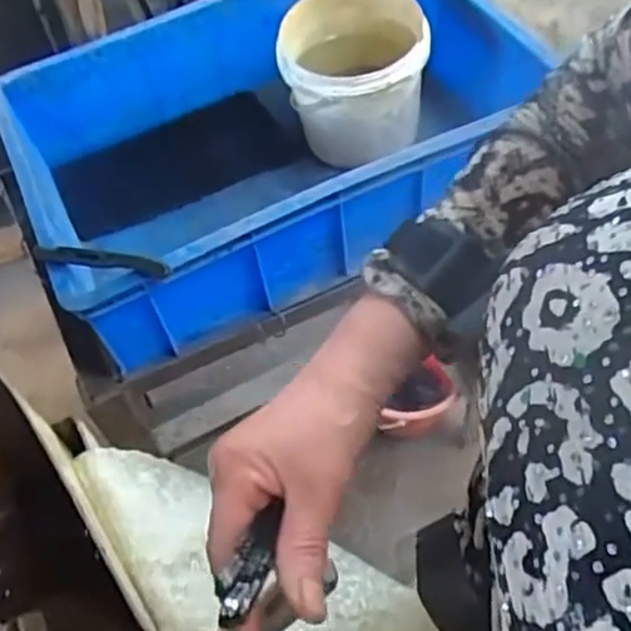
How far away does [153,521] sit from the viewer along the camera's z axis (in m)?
0.54

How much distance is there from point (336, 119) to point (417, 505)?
0.70m

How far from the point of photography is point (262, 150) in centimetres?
99.7

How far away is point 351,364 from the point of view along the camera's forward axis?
0.35 metres

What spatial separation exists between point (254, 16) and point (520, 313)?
2.319 feet

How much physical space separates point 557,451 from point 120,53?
72.3 cm

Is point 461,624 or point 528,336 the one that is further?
point 461,624

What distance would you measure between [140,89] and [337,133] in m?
0.24

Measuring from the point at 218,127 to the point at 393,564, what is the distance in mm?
753

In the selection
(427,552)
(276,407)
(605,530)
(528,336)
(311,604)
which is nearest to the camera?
(605,530)

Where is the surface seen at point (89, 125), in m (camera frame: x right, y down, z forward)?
(-0.275, -0.231, 0.859)

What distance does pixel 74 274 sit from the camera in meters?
0.61

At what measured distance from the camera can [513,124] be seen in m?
0.38

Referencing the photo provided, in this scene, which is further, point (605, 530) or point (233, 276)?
point (233, 276)

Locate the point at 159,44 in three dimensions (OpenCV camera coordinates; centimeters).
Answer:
(-18.0, -31.2, 81.1)

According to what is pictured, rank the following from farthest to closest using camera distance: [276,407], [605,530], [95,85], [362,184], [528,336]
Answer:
[95,85]
[362,184]
[276,407]
[528,336]
[605,530]

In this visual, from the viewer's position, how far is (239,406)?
1.18m

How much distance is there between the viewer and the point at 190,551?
1.740 ft

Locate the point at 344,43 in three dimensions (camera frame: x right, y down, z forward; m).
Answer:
(0.035, -0.328, 0.857)

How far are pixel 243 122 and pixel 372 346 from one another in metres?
0.66

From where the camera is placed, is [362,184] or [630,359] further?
[362,184]

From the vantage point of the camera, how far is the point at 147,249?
0.84 m

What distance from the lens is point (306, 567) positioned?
318mm
